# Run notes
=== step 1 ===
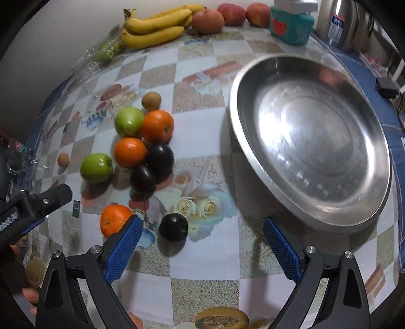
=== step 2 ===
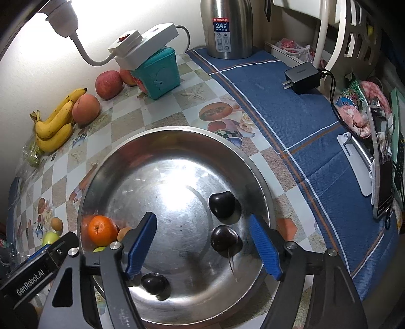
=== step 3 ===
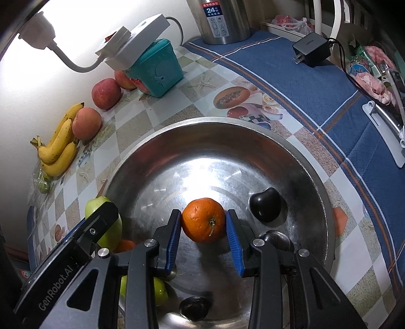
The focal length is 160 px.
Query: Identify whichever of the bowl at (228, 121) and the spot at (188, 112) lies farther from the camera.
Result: the spot at (188, 112)
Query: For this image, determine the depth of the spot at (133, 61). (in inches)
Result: about 6.2 inches
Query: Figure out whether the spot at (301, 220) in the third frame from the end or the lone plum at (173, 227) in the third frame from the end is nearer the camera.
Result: the spot at (301, 220) in the third frame from the end
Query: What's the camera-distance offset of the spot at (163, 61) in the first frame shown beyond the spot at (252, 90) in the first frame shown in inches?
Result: about 2.7 inches
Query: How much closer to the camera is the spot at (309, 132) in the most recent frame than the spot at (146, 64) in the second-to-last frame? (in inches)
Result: 2.1 inches
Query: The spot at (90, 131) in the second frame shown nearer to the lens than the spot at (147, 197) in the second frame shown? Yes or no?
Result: no
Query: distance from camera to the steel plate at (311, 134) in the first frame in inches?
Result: about 5.7 inches
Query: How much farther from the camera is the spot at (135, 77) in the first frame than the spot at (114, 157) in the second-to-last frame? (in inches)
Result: 1.5 inches
